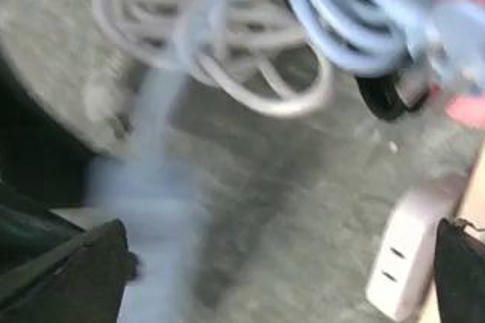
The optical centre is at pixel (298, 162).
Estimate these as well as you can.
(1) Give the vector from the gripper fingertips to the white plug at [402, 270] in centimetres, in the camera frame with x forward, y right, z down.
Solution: (10.6, 5.0, 2.8)
